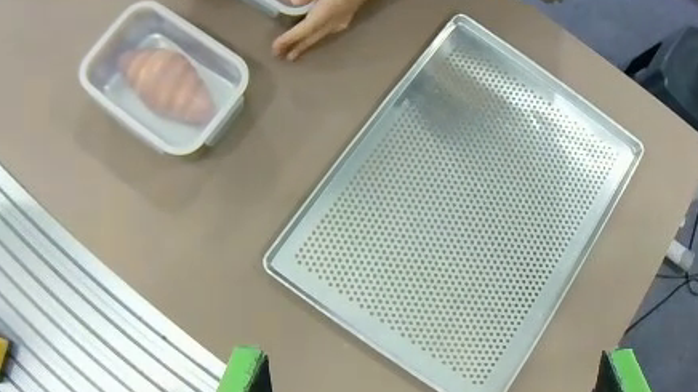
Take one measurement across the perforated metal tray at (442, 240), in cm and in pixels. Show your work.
Actual size ≈ 30.4 cm
Opposite edges: (357, 137), (567, 285)
Size in the image = √((567 - 357)² + (285 - 137)²) = 257 px
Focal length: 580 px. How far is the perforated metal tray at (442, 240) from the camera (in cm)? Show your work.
Depth = focal length · actual size / size in the image = 580 · 30.4 / 257 = 68.6 cm
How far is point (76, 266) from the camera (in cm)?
70.3
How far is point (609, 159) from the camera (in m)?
0.727
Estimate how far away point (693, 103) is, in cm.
134.1
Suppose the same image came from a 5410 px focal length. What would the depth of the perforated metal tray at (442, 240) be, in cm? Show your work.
Depth = focal length · actual size / size in the image = 5410 · 30.4 / 257 = 639.9 cm
